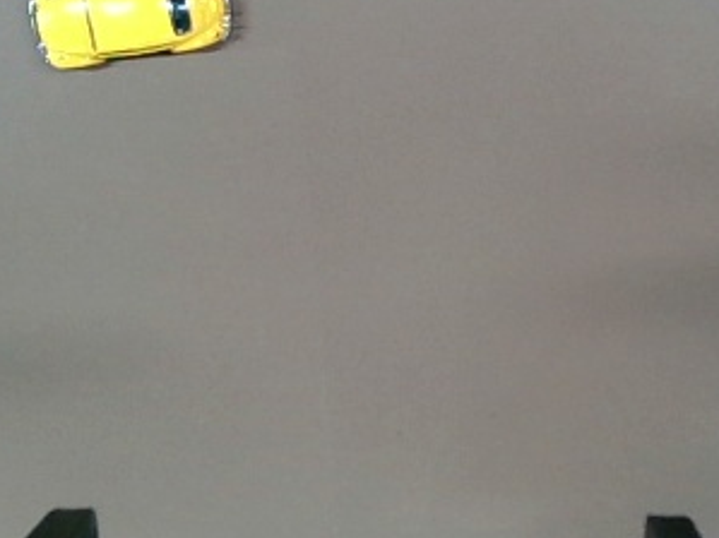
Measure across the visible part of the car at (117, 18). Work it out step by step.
True size: about 10.8 cm
Edges: (33, 29), (228, 4)
Size in pixels = sqrt((228 - 33)^2 + (29 - 4)^2) = 197 px
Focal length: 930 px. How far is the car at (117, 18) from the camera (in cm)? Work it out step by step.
Depth = focal length * true size / size in pixels = 930 * 10.8 / 197 = 51.0 cm
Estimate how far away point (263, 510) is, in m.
0.61
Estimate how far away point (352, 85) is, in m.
0.54
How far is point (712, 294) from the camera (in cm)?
56.8
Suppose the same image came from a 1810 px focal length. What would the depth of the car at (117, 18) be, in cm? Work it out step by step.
Depth = focal length * true size / size in pixels = 1810 * 10.8 / 197 = 99.2 cm
